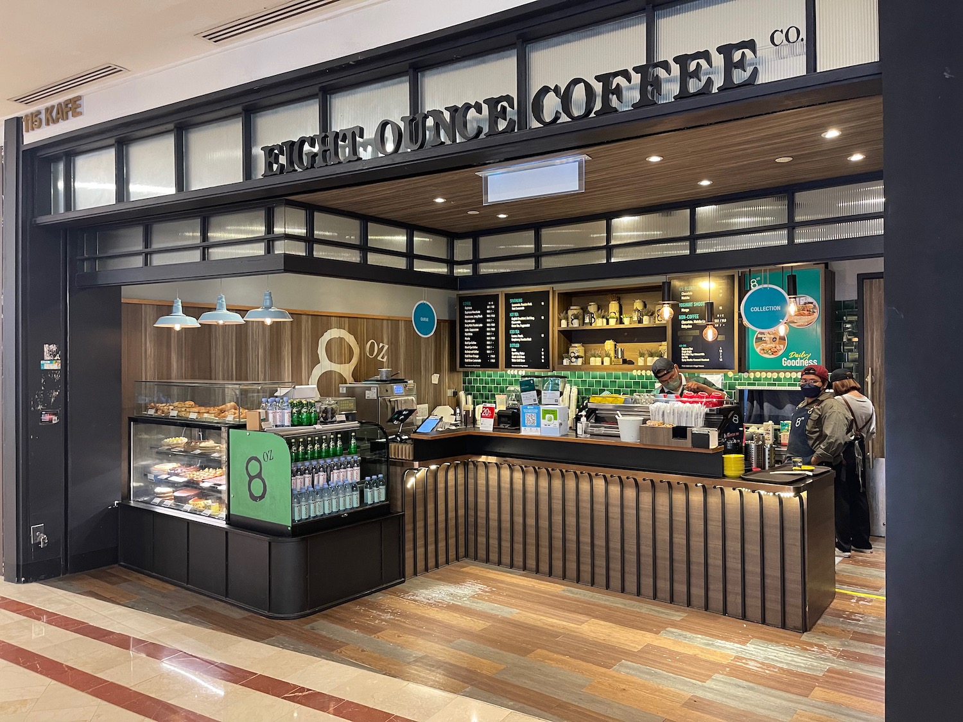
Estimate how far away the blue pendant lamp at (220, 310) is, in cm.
598.8
